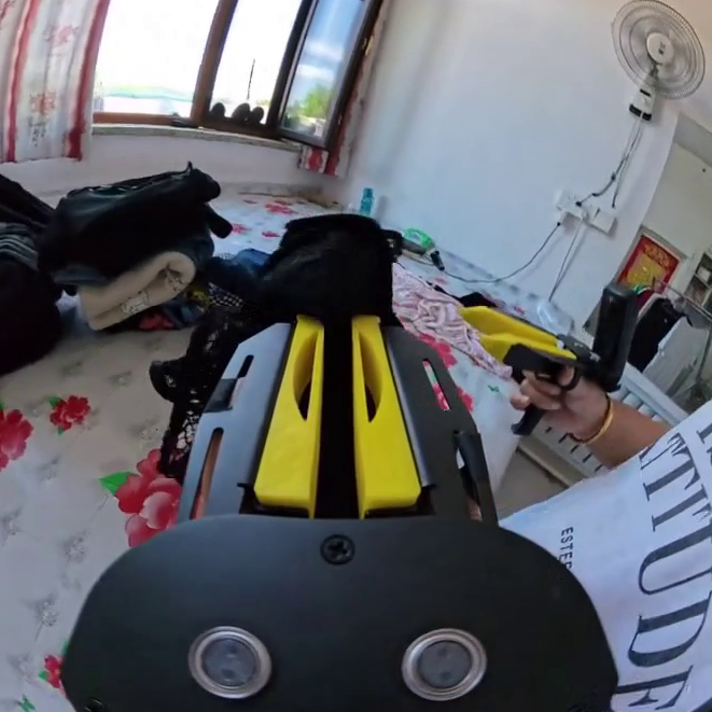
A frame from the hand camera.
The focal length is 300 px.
A straight line from the surface at <460, 157> to the surface at <381, 153> would be 0.5 m long.
The surface at <220, 148> has a depth from the camera of 1.4 m.
The distance between the lens and the surface at <315, 147> is 1.6 m.
In the depth comparison of the surface at <460, 157> and the surface at <366, 193>, the closer one is the surface at <460, 157>.
The distance of the surface at <459, 81> from the surface at <220, 148> is about 1.5 m.
The segment joining the surface at <315, 147> and the surface at <267, 126> has a length of 0.5 m.
Comparing the surface at <267, 126> with the surface at <459, 81>, the object at greater depth is the surface at <267, 126>.
The camera sees the surface at <381, 153> at a depth of 1.7 m.
